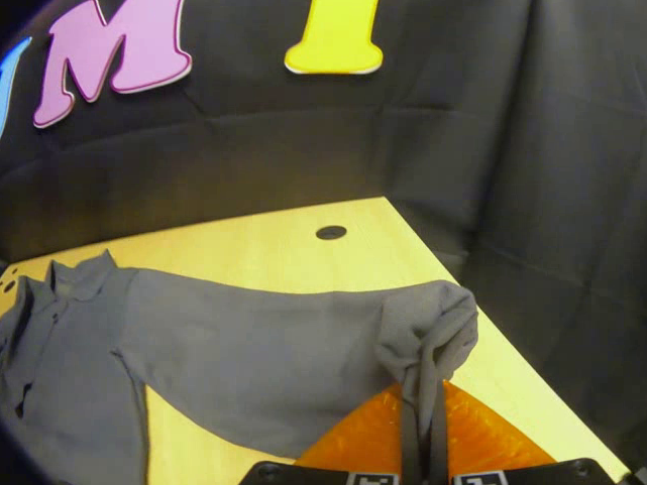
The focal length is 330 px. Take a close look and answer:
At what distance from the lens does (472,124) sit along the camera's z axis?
54.5 centimetres

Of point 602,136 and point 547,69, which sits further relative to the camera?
point 547,69

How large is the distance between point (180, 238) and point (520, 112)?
2.297ft

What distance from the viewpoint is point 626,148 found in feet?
1.01

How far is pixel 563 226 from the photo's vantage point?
1.439 feet

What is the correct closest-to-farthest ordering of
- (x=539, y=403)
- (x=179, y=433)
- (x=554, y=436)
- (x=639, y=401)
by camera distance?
1. (x=554, y=436)
2. (x=539, y=403)
3. (x=179, y=433)
4. (x=639, y=401)

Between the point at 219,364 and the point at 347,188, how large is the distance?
50.4 centimetres

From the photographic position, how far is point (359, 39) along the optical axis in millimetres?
443

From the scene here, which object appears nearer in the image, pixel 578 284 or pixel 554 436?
pixel 554 436

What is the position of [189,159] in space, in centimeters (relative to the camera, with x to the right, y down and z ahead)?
(-25.8, -16.8, 54.9)

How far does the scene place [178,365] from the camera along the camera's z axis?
24.1 cm

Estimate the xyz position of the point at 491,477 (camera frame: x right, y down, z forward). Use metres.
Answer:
(0.035, 0.067, 0.052)

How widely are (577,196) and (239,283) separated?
55.1cm

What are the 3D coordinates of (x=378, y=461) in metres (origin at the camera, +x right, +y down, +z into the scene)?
(0.010, 0.072, 0.074)

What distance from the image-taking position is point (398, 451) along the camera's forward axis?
0.256 ft

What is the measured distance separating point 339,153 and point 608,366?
2.294 ft

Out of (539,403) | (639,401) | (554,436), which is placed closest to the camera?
(554,436)

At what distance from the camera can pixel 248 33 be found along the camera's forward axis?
409 millimetres

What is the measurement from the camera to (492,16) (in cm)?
40.9

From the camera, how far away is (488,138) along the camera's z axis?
0.55 metres

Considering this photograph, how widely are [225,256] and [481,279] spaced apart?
1.709 ft

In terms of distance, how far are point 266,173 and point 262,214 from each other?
0.10m

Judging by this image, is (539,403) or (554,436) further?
(539,403)
